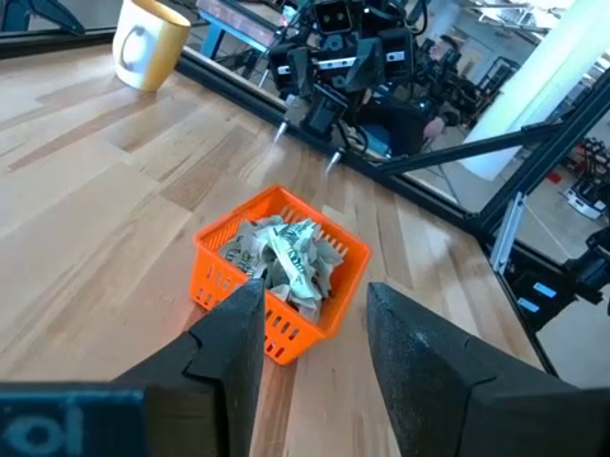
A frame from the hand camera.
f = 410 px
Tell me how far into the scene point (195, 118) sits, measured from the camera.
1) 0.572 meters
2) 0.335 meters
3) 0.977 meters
1)
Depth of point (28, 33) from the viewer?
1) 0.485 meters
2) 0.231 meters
1)
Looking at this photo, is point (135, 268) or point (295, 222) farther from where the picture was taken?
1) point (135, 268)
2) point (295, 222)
2)
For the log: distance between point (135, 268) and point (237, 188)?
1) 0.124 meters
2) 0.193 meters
2)
